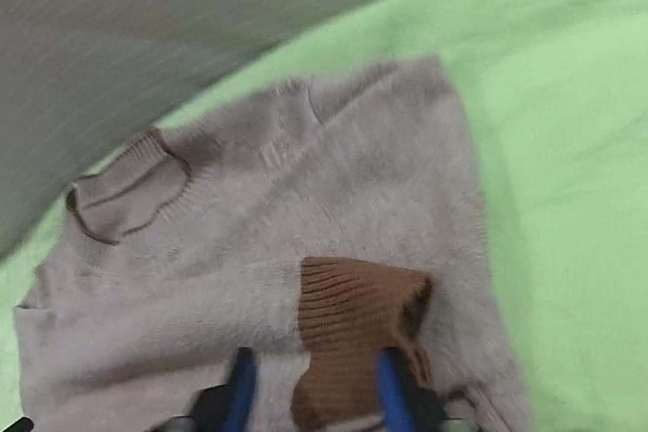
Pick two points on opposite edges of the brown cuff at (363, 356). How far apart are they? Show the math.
Actual size ≈ 6.4 cm
Edges: (359, 416), (370, 262)
Apparent size = √((370 − 359)² + (416 − 262)²) = 154 px
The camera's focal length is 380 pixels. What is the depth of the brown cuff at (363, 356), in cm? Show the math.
Depth = focal length × actual size ÷ apparent size = 380 × 6.4 ÷ 154 = 15.8 cm
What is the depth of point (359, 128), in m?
0.190
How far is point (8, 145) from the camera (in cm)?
28.2
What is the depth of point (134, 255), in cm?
26.1
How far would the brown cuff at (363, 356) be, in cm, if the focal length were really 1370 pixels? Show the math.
Depth = focal length × actual size ÷ apparent size = 1370 × 6.4 ÷ 154 = 56.9 cm
